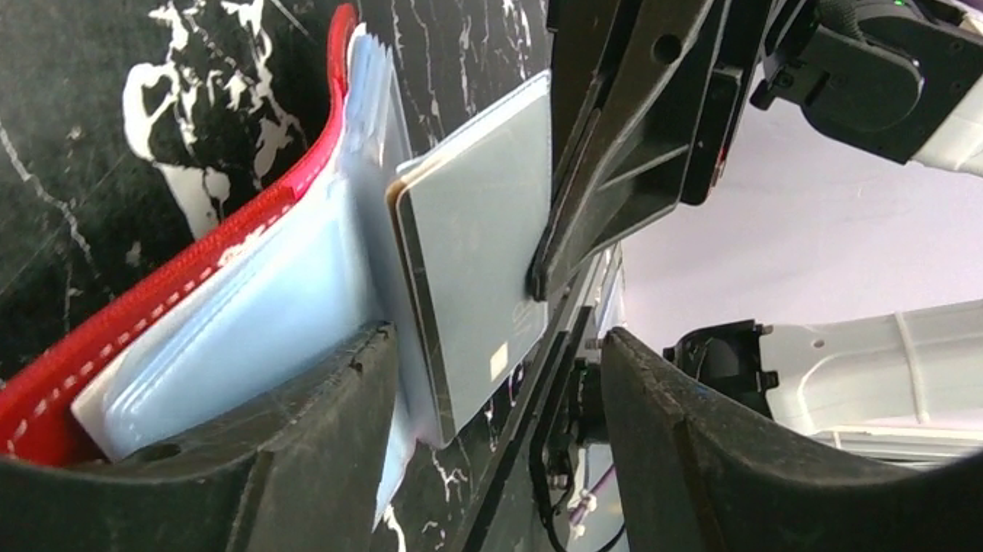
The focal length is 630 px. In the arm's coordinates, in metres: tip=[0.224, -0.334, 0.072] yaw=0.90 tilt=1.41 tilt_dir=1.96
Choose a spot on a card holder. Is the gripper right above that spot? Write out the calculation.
Card holder: pixel (22, 423)
Where the gripper would land: (448, 336)
Offset right in the picture ≈ -0.078 m
Offset up in the picture ≈ -0.015 m
Picture right, in the arm's axes = (cos(yaw), sin(yaw)) = (cos(0.90), sin(0.90)) = (0.622, 0.783)
Picture up, in the arm's axes = (-sin(yaw), cos(yaw)) = (-0.783, 0.622)
Move = offset right × picture right + offset up × picture up = -0.078 × (0.622, 0.783) + (-0.015) × (-0.783, 0.622) = (-0.037, -0.070) m
Target = tip + move = (0.224, -0.334) + (-0.037, -0.070) = (0.187, -0.404) m
Length of the move = √((-0.037)² + (-0.070)²) = 0.079 m
Lined up (within 0.02 m)? 0.079 ≥ 0.02, so no
